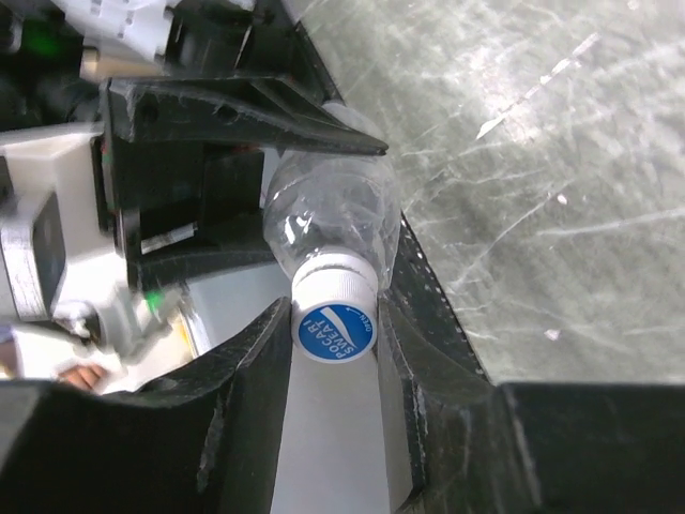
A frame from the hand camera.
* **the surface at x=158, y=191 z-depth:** 20.3 cm
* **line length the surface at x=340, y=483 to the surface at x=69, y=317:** 74.2 cm
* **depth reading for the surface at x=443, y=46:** 37.6 cm
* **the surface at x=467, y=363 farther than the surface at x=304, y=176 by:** 19.9 cm
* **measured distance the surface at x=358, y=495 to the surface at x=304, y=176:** 46.2 cm
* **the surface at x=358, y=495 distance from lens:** 51.1 cm
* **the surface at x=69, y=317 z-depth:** 92.3 cm
